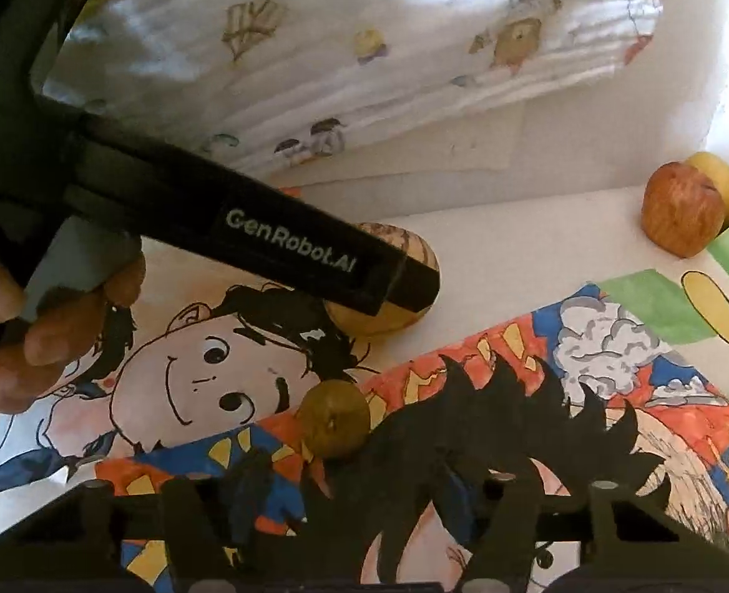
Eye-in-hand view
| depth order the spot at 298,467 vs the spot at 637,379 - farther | The spot at 637,379. |
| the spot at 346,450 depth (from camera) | 164 mm. |
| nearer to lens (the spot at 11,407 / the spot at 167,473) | The spot at 11,407. |
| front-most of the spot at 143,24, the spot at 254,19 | The spot at 143,24. |
